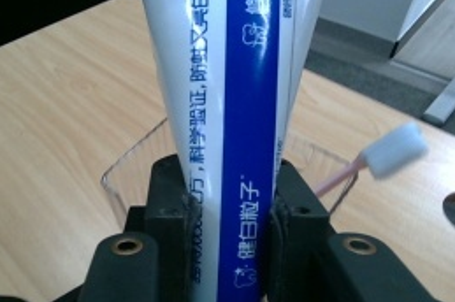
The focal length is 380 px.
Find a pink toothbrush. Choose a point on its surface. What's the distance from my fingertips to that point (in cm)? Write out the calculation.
Where the fingertips would meet: pixel (215, 185), depth: about 11.2 cm
Pink toothbrush: pixel (383, 155), depth: about 17.5 cm
Forward = object depth - fingertip depth = 17.5 - 11.2 = 6.3 cm
Right of the fingertips: about 8.2 cm
Down from the fingertips: about -1.0 cm
Straight-line distance = sqrt(forward^2 + right^2 + down^2) = sqrt(6.3^2 + 8.2^2 + (-1.0)^2) = 10.4 cm
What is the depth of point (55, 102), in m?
0.431
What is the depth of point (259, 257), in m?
0.084
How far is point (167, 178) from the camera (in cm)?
9.1
